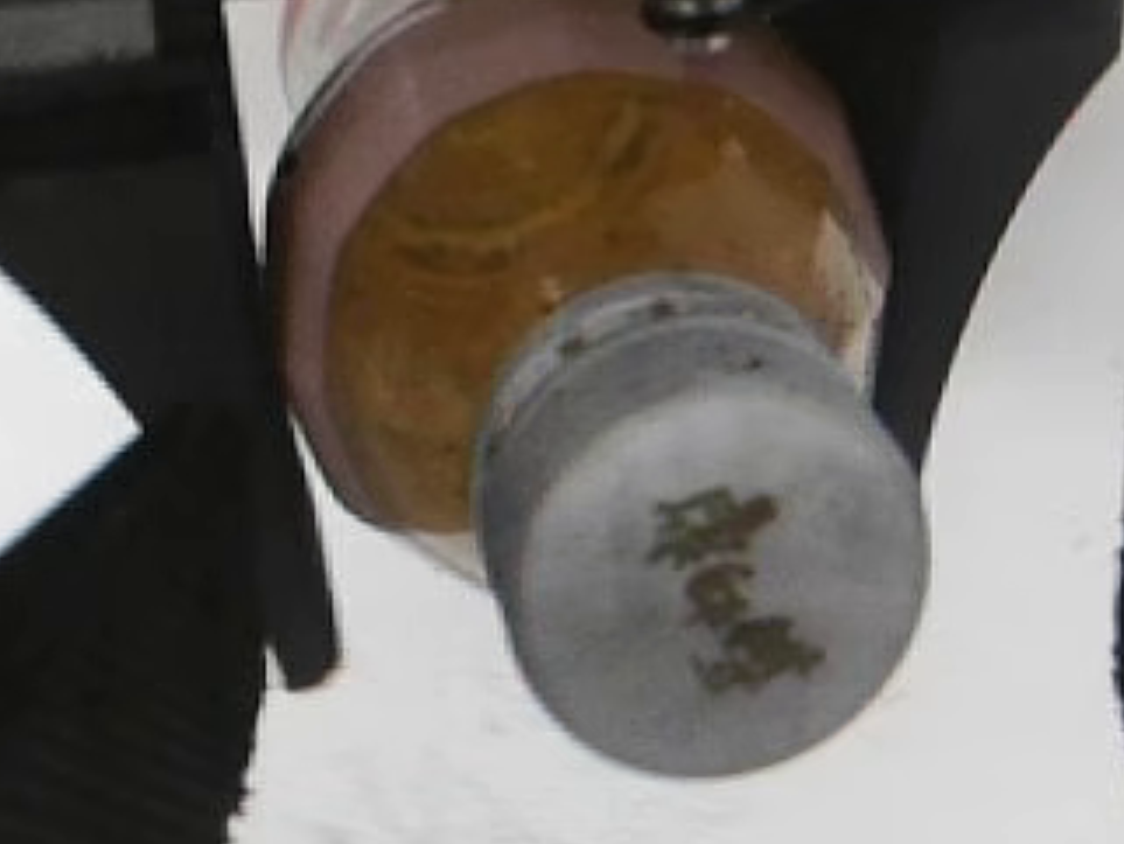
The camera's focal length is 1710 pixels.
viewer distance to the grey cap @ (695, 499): 11 cm
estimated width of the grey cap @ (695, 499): 3 cm
